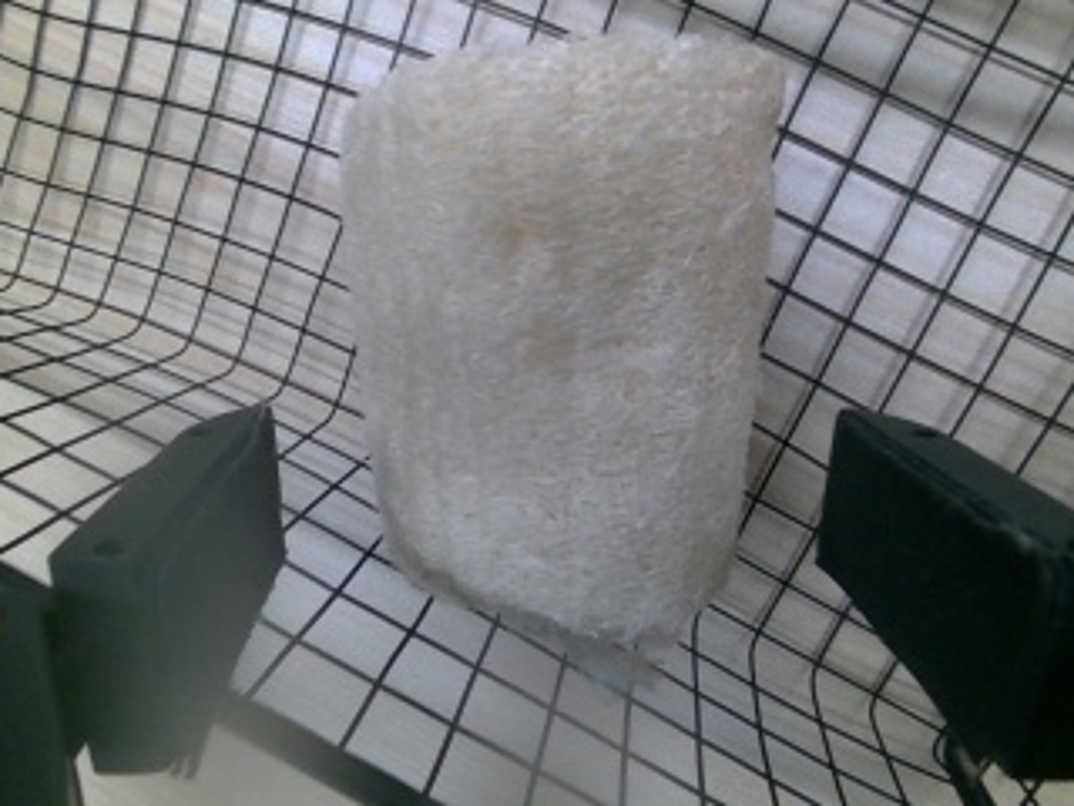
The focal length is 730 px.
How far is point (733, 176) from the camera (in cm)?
8.9
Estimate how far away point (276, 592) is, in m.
0.183
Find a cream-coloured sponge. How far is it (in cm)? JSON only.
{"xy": [558, 172], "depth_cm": 8.5}
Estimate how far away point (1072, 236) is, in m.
0.127
